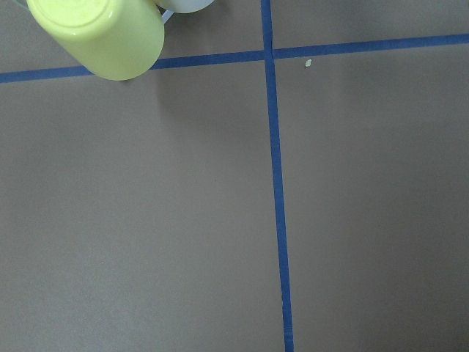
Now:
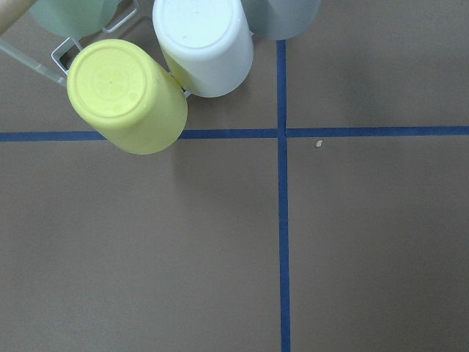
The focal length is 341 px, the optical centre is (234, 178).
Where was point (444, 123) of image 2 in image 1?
[439, 32]
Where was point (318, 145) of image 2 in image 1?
[307, 65]
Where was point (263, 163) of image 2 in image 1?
[251, 88]
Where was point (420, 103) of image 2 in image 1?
[413, 11]
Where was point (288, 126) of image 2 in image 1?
[275, 47]
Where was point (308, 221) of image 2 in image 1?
[300, 145]
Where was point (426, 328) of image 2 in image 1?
[420, 242]
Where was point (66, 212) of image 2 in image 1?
[54, 153]
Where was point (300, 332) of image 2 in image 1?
[297, 255]
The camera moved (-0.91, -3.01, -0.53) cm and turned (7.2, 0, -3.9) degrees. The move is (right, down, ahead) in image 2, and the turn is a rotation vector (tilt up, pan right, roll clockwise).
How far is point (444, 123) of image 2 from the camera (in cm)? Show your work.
In image 1: (439, 32)
Lens distortion: small
Corrected for the turn = (439, 32) rotated by (-7.2, 0, 3.9) degrees = (438, 94)
Disparity in y = 94 - 123 = -29 px
Pixels from centre = 94 - 178 = -84 px
Depth = (focal length * move down - pixels from centre * move ahead) / disparity = (341 * (-3.01) - (-84) * (-0.53)) / (-29) = (-1026.41 - 44.52) / (-29) = -1070.93 / (-29) = 36.9 cm
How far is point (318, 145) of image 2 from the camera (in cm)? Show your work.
In image 1: (307, 65)
Lens distortion: small
Corrected for the turn = (307, 65) rotated by (-7.2, 0, 3.9) degrees = (311, 116)
Disparity in y = 116 - 145 = -29 px
Pixels from centre = 116 - 178 = -62 px
Depth = (focal length * move down - pixels from centre * move ahead) / disparity = (341 * (-3.01) - (-62) * (-0.53)) / (-29) = (-1026.41 - 32.86) / (-29) = -1059.27 / (-29) = 36.5 cm
